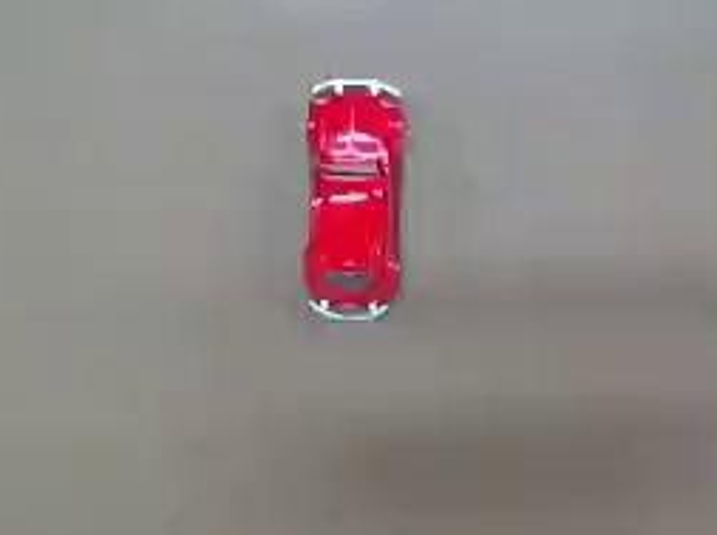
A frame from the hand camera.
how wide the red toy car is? about 4.2 centimeters
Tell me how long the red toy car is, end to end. about 11.6 centimeters
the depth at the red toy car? about 51.6 centimeters
